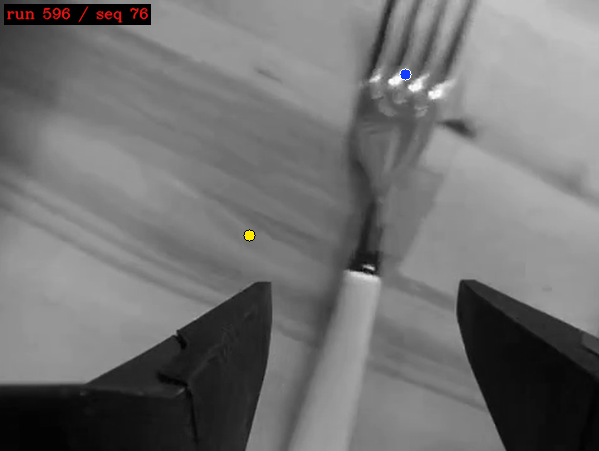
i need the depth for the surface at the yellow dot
approximately 0.12m

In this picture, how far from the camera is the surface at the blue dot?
approximately 0.11m

